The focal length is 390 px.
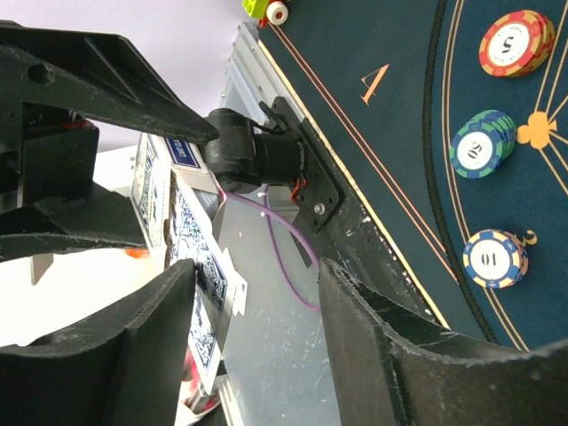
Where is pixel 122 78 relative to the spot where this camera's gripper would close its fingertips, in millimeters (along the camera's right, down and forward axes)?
(-67, -94, 36)

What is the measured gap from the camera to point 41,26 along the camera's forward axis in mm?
539

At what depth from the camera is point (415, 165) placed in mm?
353

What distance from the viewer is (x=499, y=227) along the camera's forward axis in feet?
0.95

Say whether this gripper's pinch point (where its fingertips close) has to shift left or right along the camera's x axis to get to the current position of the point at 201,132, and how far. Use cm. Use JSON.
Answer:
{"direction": "left", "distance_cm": 2.8}

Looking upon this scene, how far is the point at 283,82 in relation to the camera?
21.37 inches

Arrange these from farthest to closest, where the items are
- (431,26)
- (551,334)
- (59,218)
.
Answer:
(431,26)
(551,334)
(59,218)

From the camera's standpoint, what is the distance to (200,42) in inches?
25.64

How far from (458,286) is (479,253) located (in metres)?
0.05

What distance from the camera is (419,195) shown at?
35.2cm

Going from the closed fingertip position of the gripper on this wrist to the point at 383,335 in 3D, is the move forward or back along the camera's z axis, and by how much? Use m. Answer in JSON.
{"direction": "back", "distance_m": 0.070}

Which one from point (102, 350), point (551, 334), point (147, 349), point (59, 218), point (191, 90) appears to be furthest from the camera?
point (191, 90)

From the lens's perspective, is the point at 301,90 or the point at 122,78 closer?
the point at 122,78

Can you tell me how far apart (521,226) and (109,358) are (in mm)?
289

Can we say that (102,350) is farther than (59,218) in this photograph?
No

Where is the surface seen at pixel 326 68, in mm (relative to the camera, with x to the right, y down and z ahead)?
(49, -170, 460)

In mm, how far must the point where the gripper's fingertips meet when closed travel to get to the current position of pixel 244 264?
522

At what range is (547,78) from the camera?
0.850 feet

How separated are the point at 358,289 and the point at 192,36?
2.106ft

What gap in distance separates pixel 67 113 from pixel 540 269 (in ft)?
1.02

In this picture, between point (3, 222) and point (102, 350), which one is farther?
point (3, 222)

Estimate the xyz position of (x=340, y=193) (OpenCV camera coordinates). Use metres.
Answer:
(0.063, -0.022, 0.442)

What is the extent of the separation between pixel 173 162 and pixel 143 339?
99mm

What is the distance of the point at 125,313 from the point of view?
8.7 cm

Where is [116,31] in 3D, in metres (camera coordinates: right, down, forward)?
(-0.263, -0.285, 0.588)

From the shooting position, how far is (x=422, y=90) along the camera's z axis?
346 mm

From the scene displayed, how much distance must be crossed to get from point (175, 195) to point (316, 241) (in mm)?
338
